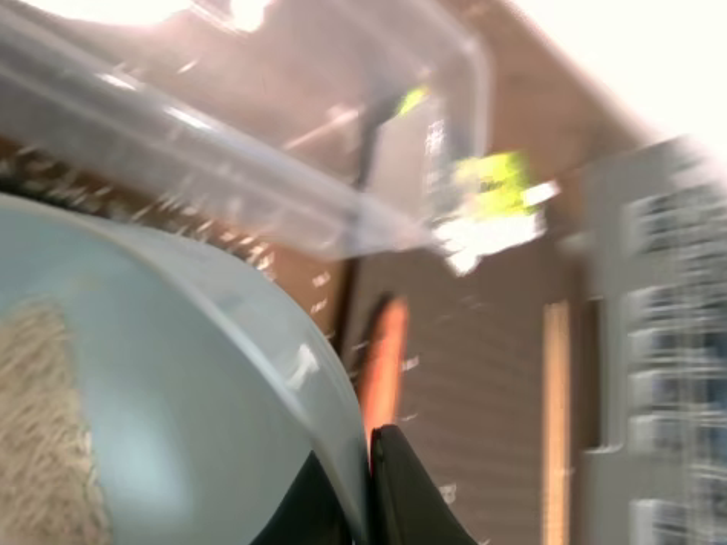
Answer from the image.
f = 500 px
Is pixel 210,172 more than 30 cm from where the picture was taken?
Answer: No
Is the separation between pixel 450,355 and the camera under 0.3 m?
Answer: No
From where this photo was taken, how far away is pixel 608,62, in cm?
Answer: 59.3
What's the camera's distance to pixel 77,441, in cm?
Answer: 12.0
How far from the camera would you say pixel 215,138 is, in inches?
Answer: 7.1
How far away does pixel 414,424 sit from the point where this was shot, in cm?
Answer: 33.9
